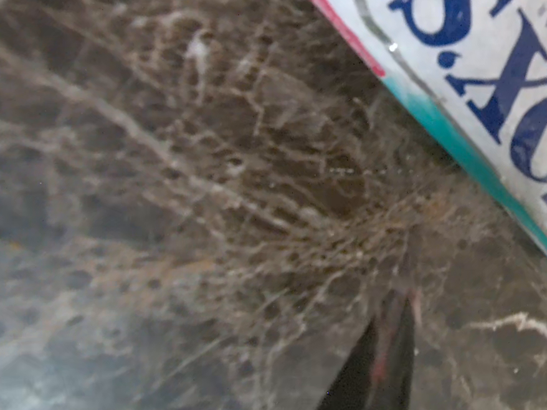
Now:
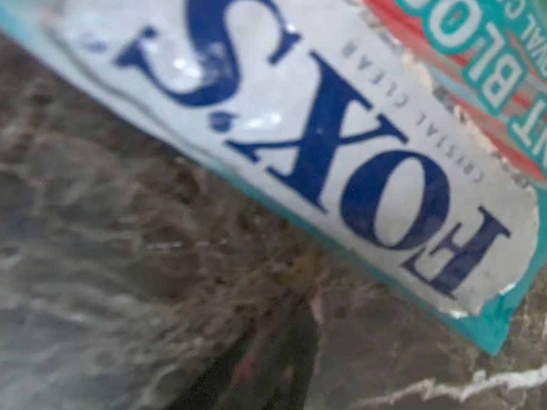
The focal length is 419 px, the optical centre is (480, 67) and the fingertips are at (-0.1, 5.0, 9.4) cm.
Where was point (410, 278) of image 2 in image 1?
[545, 209]
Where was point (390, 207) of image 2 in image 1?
[546, 144]
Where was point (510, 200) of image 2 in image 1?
out of view
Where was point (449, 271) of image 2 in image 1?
out of view
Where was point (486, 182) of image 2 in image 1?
out of view
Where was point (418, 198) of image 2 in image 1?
out of view
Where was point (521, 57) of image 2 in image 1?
out of view
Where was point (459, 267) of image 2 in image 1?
out of view
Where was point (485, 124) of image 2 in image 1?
out of view
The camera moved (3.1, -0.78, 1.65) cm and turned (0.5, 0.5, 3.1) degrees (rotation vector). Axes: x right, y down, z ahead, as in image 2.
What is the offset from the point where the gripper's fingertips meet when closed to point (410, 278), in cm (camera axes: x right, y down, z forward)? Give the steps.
Match in image 1: (545, 209)
Lens distortion: small
Without the rotation = (545, 209) rotated by (-0.5, -0.5, -3.1) degrees = (549, 209)
Parallax in x = 549 - 410 = 139 px
Pixels from centre = 549 - 480 = 69 px
Depth = (focal length * move right - pixels from centre * move ahead) / parallax = (419 * 3.1 - 69 * 1.65) / 139 = (1298.9 - 113.85) / 139 = 1185.05 / 139 = 8.5 cm
Right of the camera ~ -1.4 cm
Down from the camera ~ 4.0 cm
From the fingertips = (right, down, depth) - fingertips = (-1.4, 4.0, 8.5) - (-0.1, 5.0, 9.4) = (-1.3, -1.0, -0.9) cm
Would closing now pinch that exact spot? maybe
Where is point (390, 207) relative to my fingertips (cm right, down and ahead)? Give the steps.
Match in image 1: (546, 144)
Lens distortion: small
Without the rotation = (546, 144) rotated by (-0.5, -0.5, -3.1) degrees = (547, 144)
Parallax in x = 547 - 390 = 157 px
Pixels from centre = 547 - 480 = 67 px
Depth = (focal length * move right - pixels from centre * move ahead) / parallax = (419 * 3.1 - 67 * 1.65) / 157 = (1298.9 - 110.55) / 157 = 1188.35 / 157 = 7.6 cm
Right of the camera = (x - centre x) * depth / focal length = (390 - 480) * 7.6 / 419 = -1.6 cm
Down from the camera = (y - centre y) * depth / focal length = (207 - 67) * 7.6 / 419 = 2.5 cm
From the fingertips = (right, down, depth) - fingertips = (-1.6, 2.5, 7.6) - (-0.1, 5.0, 9.4) = (-1.5, -2.5, -1.8) cm
Would closing now pinch that exact spot? no
